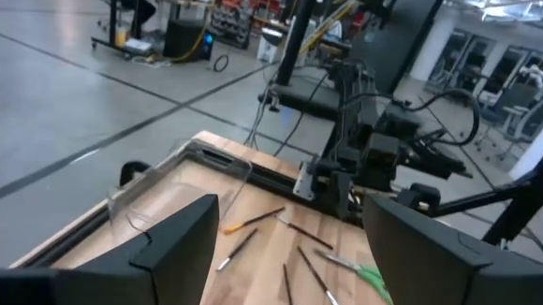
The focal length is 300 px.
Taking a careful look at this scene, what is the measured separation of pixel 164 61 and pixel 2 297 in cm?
473.4

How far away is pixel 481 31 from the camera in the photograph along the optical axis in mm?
4508

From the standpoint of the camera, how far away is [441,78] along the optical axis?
488.9 cm

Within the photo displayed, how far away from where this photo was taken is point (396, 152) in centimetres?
44.4

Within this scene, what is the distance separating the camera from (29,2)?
14.425 ft

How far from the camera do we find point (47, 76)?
291.6 centimetres

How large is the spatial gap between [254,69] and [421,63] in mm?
2764

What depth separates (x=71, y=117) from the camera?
2.400 meters

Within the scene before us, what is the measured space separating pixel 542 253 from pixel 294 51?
3003 mm

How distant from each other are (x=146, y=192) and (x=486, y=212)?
3249mm

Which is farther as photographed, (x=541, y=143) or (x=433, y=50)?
(x=433, y=50)

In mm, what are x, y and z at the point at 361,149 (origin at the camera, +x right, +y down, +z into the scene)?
(169, -6, 574)

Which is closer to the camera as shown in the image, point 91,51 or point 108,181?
point 108,181

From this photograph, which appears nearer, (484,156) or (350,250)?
(350,250)

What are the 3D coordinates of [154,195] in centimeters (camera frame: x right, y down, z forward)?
(-23.9, 8.6, 60.9)

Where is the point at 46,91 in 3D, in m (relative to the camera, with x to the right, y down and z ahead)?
(-2.023, -0.550, 2.654)

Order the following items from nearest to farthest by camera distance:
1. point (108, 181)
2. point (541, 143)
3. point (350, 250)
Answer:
point (350, 250) < point (108, 181) < point (541, 143)

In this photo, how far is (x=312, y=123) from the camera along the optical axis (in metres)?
3.782

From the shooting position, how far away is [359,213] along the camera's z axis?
716 mm

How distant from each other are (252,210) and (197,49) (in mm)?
4457

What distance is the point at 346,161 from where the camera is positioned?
25.37 inches

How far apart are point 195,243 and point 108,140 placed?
251.1cm

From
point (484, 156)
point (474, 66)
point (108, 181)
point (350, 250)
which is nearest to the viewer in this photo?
point (350, 250)
